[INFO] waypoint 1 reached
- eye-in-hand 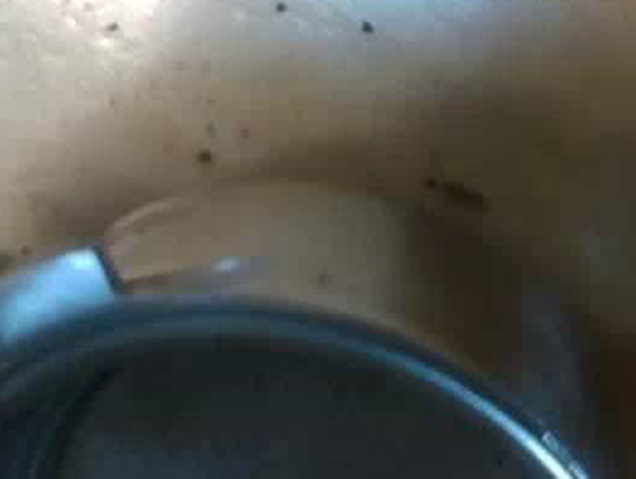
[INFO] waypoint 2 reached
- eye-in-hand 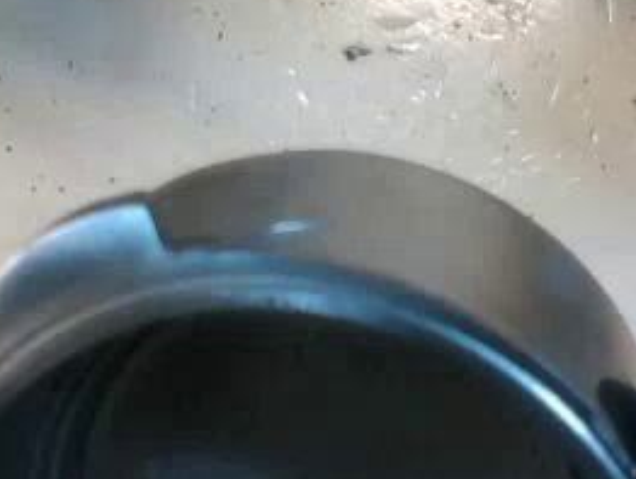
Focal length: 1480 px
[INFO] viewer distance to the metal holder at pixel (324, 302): 10 centimeters.
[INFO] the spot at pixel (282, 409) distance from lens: 13 centimeters.
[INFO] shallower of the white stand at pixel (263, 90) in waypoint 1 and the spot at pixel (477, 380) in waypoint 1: The spot at pixel (477, 380) in waypoint 1.
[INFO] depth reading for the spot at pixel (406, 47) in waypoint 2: 24 centimeters.
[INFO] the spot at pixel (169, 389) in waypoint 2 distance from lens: 13 centimeters.
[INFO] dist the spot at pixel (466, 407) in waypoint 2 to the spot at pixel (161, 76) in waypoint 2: 15 centimeters.
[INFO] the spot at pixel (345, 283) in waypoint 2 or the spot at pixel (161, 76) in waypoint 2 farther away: The spot at pixel (161, 76) in waypoint 2.
